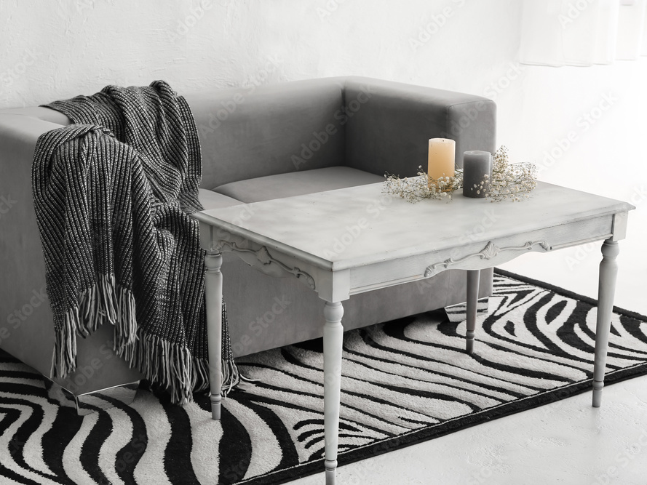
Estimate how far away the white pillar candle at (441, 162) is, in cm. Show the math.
Edges: (436, 138), (435, 183)
Actual size ~ 11.2 cm
Apparent size = sqrt((436 - 435)**2 + (183 - 138)**2) = 45 px
Focal length ~ 890 px
Depth = focal length * actual size / apparent size = 890 * 11.2 / 45 = 221.5 cm
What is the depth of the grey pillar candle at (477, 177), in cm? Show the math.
Edges: (478, 150), (476, 198)
Actual size ~ 11.3 cm
Apparent size = sqrt((478 - 476)**2 + (198 - 150)**2) = 48 px
Depth = focal length * actual size / apparent size = 890 * 11.3 / 48 = 209.5 cm
